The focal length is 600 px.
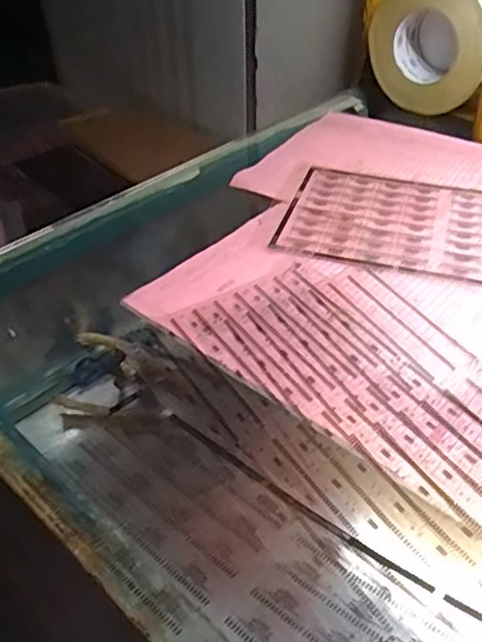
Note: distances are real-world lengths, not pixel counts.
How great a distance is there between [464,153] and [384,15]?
189 millimetres

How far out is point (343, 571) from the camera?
11.12 inches

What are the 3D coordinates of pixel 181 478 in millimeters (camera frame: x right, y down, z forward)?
(-32, 83, 319)

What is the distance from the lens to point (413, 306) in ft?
1.41

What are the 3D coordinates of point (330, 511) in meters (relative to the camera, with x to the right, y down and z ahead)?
(0.046, 0.098, 0.309)

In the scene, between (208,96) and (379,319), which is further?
(208,96)

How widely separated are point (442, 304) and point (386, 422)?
12.2 centimetres

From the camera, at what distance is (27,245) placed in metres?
0.51

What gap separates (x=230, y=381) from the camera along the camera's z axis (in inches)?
14.89

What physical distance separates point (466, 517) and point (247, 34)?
87.6 cm

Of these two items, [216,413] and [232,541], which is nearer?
[232,541]

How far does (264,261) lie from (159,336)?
112 mm

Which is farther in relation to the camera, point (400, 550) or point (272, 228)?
point (272, 228)

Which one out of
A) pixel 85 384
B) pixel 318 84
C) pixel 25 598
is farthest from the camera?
pixel 318 84

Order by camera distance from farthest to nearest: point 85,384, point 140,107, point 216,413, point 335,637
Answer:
point 140,107 → point 85,384 → point 216,413 → point 335,637

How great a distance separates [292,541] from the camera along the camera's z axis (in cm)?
29.5

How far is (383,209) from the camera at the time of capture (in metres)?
0.53

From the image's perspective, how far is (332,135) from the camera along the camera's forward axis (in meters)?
0.64

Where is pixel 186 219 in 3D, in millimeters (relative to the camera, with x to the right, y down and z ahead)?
(-59, -110, 659)

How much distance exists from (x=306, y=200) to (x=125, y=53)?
75.7 cm

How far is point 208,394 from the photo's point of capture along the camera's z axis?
37.3 cm

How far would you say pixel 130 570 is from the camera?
28.7 cm

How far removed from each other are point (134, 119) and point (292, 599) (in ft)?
3.57
